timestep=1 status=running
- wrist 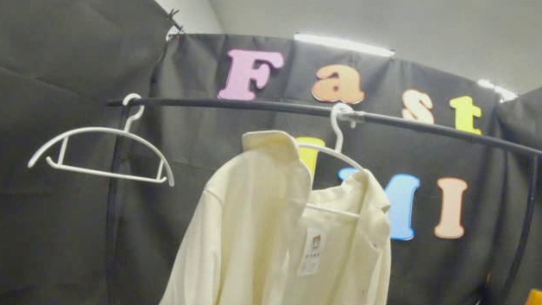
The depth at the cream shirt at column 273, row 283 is 13.2 inches.
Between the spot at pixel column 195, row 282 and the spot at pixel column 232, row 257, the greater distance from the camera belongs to the spot at pixel column 232, row 257.
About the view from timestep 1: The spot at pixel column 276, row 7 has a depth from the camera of 101.0 inches.
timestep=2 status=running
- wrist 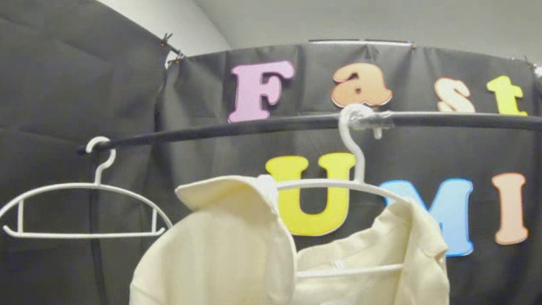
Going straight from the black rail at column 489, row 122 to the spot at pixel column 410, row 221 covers 7.1 inches.
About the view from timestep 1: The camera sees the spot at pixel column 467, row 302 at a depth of 38.4 inches.
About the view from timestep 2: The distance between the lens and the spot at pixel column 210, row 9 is 98.4 inches.
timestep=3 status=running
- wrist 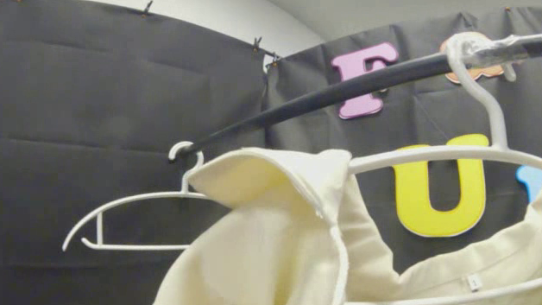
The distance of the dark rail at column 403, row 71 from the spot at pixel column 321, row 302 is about 8.5 inches.
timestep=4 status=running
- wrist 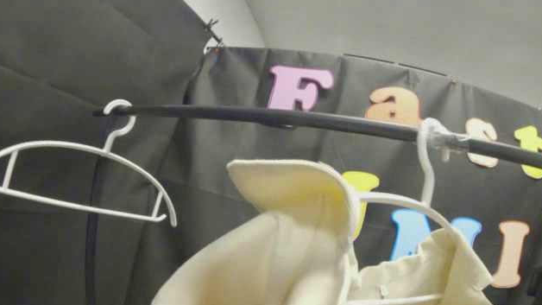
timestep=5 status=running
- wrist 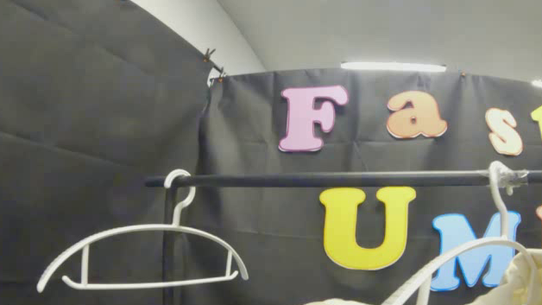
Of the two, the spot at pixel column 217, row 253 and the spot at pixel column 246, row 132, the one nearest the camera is the spot at pixel column 217, row 253.
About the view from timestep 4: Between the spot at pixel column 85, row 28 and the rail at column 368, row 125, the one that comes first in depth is the rail at column 368, row 125.
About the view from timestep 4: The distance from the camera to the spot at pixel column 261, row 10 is 101.2 inches.
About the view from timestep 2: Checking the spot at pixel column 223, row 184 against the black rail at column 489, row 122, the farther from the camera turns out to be the black rail at column 489, row 122.
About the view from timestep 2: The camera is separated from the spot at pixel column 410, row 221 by 12.2 inches.
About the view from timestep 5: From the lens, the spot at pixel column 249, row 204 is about 43.9 inches away.
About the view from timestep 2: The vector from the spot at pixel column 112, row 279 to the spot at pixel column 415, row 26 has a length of 124.7 inches.
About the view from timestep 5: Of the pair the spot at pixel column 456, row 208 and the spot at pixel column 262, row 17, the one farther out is the spot at pixel column 262, row 17.
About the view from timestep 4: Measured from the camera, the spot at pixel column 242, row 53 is 60.5 inches away.
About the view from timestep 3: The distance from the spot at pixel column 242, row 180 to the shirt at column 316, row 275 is 2.6 inches.
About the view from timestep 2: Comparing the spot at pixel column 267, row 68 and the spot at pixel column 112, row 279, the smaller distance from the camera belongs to the spot at pixel column 112, row 279.
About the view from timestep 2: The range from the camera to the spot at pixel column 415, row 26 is 86.1 inches.
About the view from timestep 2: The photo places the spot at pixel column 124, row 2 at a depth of 56.9 inches.
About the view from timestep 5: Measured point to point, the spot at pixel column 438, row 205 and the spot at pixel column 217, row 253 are 35.2 inches apart.
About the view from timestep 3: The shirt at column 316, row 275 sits 4.3 inches from the camera.
